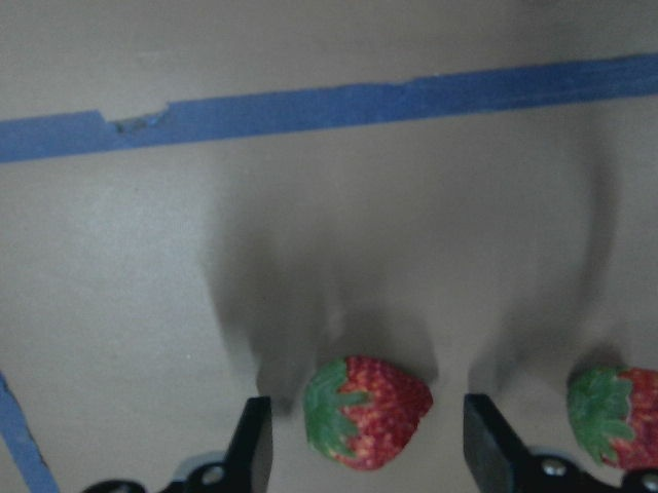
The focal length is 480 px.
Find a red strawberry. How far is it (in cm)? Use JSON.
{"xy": [364, 406], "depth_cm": 12.7}
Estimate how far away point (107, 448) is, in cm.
15.5
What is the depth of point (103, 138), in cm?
11.5
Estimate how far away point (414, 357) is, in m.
0.15
